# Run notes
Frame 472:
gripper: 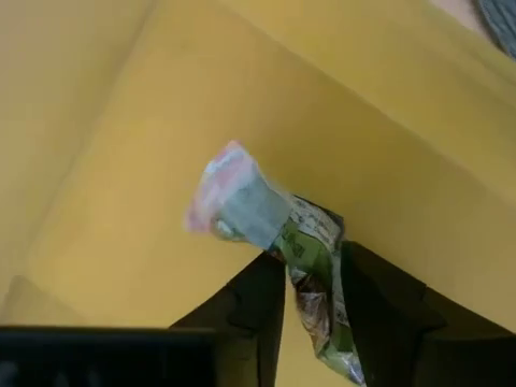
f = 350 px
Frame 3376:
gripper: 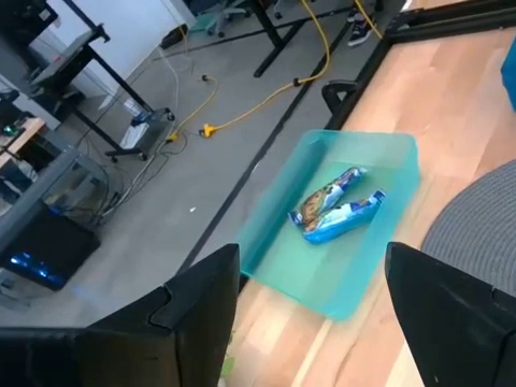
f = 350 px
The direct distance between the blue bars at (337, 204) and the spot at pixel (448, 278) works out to 456 mm.
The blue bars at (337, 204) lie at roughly 524 mm from the camera.
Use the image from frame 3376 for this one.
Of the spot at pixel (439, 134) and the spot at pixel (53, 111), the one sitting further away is the spot at pixel (53, 111).
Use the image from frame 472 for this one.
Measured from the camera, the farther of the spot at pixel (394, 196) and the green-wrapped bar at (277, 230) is the spot at pixel (394, 196).
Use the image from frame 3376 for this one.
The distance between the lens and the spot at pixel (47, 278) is 2685 mm.
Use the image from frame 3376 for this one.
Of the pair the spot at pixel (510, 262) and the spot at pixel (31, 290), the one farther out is the spot at pixel (31, 290).
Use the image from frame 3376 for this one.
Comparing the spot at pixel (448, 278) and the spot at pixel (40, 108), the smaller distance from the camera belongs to the spot at pixel (448, 278).
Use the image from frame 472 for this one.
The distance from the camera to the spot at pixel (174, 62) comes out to 124 mm.
